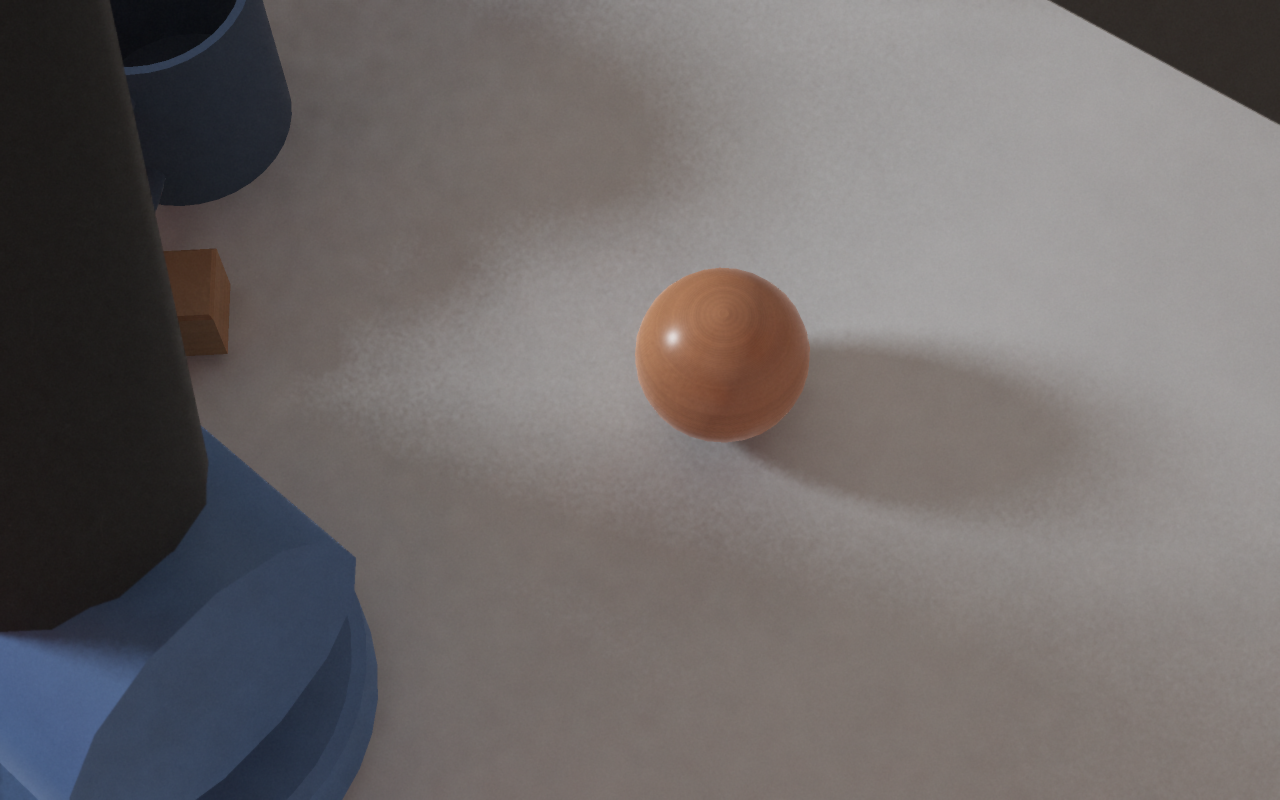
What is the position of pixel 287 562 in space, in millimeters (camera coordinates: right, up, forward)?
(-89, -41, 528)

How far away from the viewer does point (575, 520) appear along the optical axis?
2.261ft

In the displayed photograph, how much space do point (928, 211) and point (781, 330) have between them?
10.5 cm

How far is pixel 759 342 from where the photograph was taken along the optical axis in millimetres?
657

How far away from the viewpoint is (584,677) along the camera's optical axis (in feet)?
2.183

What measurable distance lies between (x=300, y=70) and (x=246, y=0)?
0.085m

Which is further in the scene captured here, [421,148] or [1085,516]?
[421,148]

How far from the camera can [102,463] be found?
0.458 m

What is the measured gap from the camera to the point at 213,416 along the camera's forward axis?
2.323ft

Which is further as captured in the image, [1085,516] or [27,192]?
[1085,516]

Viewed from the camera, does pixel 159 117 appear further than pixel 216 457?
Yes

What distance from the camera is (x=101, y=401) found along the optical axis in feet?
1.449

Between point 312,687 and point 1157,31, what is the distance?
3.484 ft

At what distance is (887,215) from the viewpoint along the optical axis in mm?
739

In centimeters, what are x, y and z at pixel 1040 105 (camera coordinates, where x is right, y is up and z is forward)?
(14.4, 10.6, 75.8)

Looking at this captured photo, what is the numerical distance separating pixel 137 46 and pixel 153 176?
0.072 metres

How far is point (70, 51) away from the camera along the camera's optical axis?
0.366 m
